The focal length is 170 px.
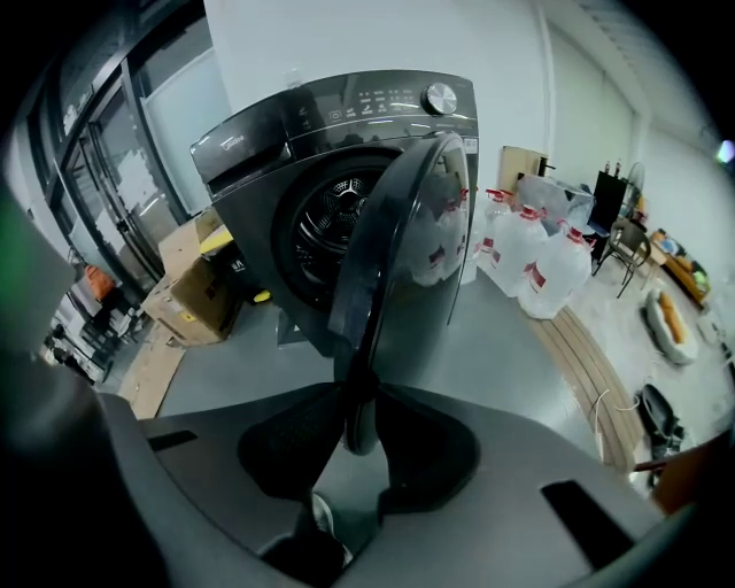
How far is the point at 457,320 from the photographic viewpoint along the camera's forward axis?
0.78 metres

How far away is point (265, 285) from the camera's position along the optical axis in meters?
0.45

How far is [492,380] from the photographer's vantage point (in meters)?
0.57

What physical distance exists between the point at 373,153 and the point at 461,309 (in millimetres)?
801

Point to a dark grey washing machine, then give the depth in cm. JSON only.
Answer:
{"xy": [300, 151], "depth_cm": 24.2}

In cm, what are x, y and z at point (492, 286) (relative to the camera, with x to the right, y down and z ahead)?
(75.4, -6.5, 87.5)

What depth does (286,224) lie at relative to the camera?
1.130 ft

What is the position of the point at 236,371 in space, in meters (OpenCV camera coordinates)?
(-0.699, 0.408, 0.797)

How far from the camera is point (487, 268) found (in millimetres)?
940

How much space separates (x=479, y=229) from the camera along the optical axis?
0.71 meters

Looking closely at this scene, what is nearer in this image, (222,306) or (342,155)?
(342,155)

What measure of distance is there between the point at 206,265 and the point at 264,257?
916mm

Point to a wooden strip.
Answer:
[596, 369]

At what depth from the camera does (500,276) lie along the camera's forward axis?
33.22 inches

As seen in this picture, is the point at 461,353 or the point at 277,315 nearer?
the point at 461,353

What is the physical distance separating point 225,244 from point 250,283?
32.0 cm

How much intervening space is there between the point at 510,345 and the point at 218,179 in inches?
44.95

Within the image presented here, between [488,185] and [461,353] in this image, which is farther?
[488,185]

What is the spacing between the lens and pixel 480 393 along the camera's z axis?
0.56 metres
